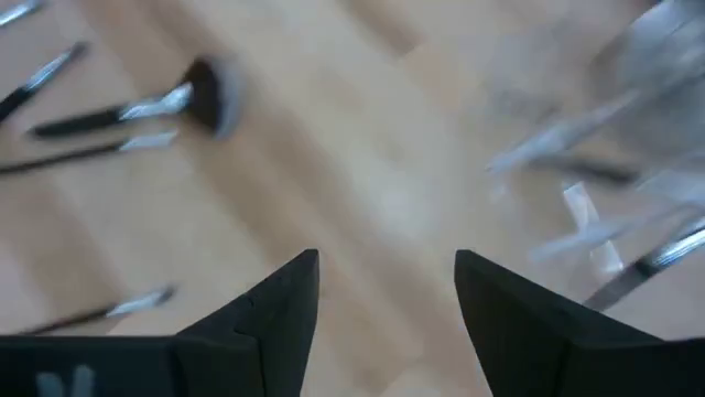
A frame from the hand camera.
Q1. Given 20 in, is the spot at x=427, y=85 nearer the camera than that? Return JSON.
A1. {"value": true}

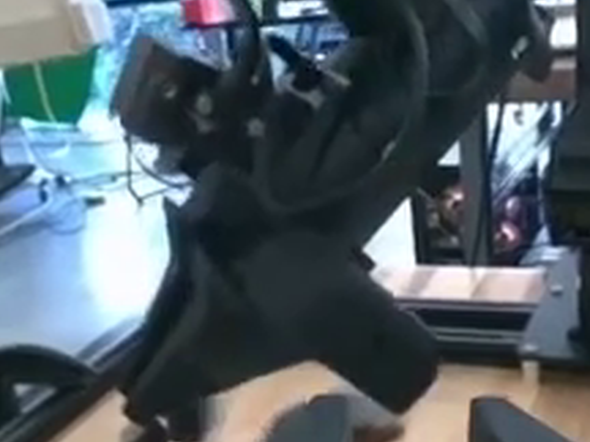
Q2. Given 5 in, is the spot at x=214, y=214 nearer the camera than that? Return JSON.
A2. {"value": false}

